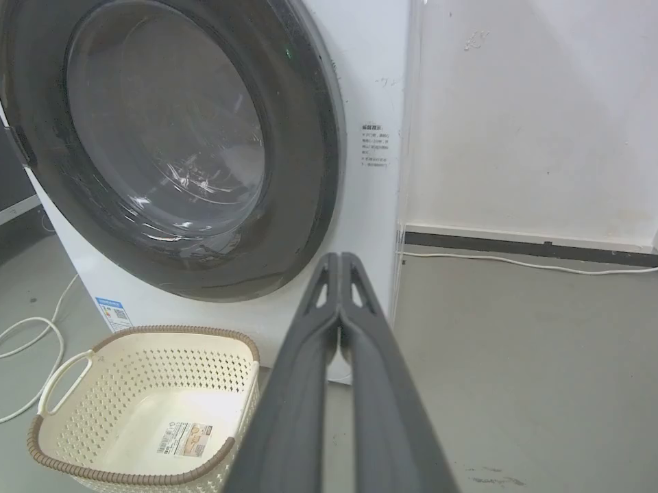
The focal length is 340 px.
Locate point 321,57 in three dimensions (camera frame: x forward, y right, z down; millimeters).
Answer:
(326, -6, -175)

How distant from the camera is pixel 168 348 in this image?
0.613m

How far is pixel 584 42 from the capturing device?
68.4cm

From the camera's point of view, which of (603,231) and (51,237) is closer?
(603,231)

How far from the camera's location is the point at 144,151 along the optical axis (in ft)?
1.798

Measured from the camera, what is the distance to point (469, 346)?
0.704m

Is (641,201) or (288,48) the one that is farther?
(641,201)

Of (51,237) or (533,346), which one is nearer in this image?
(533,346)

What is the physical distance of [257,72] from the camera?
0.351 m

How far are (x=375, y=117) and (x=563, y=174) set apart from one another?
2.235 ft

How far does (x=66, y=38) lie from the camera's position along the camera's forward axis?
1.417 ft

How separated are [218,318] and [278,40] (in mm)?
458

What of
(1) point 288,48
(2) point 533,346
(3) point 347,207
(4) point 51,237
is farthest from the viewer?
(4) point 51,237

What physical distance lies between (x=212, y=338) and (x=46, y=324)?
0.569 metres

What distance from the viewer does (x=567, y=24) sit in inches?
26.73

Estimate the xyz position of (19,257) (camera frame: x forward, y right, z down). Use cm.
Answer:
(112.2, -103.5, 3.7)

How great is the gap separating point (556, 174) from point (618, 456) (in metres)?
0.614

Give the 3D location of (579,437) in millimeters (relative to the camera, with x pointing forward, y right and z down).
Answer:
(527, 428, 325)

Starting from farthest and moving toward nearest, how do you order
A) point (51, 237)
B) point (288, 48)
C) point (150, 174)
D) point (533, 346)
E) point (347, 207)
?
1. point (51, 237)
2. point (533, 346)
3. point (150, 174)
4. point (347, 207)
5. point (288, 48)

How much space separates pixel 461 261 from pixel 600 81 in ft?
1.639

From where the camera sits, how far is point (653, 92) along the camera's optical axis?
687 millimetres

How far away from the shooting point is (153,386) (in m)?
0.640

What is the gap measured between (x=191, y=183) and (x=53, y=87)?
8.37 inches
